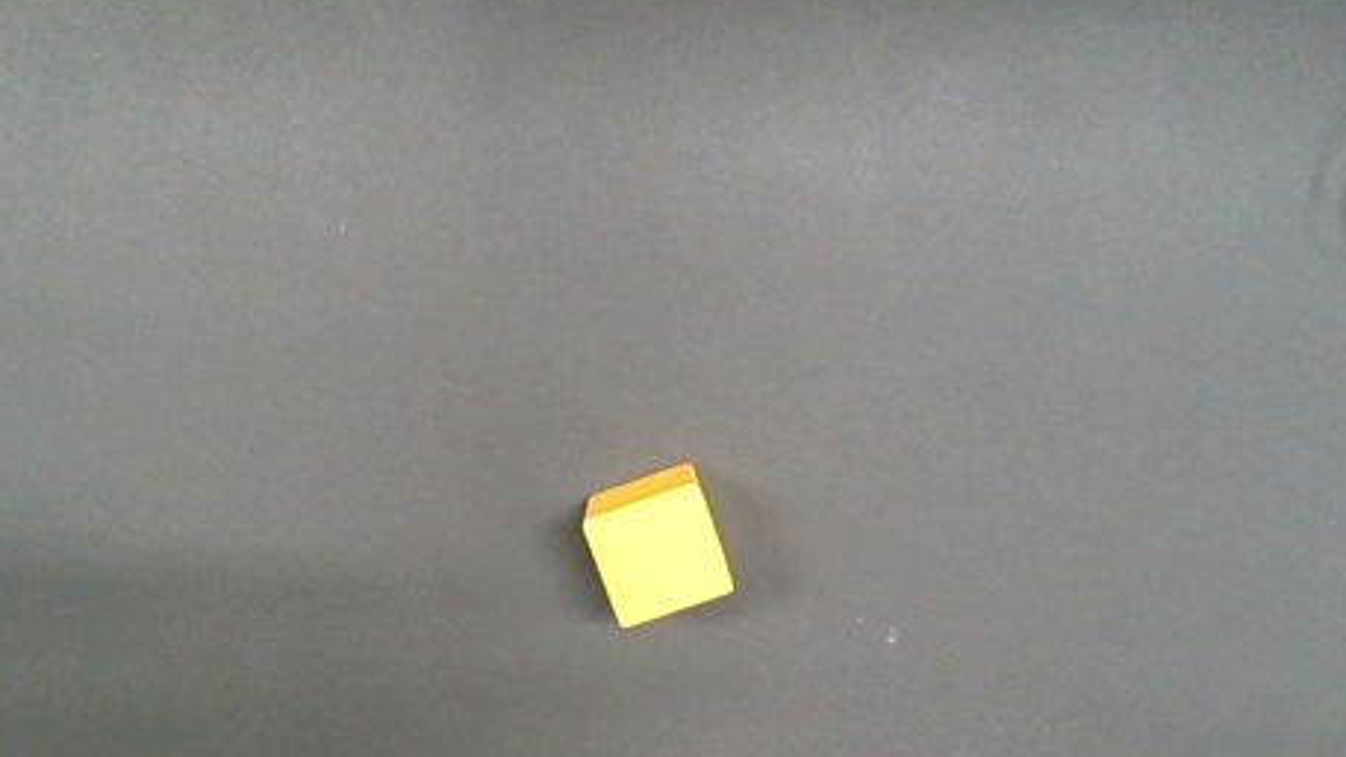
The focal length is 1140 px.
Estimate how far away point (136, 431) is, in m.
0.516
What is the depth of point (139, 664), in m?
0.538
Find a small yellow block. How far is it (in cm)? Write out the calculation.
Pixel: (649, 528)
Edges: (598, 565), (715, 526)
Apparent span = √((715 - 598)² + (565 - 526)²) = 123 px
Real span ≈ 5.1 cm
Distance = focal length · real span / apparent span = 1140 · 5.1 / 123 = 47.3 cm
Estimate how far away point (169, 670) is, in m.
0.538
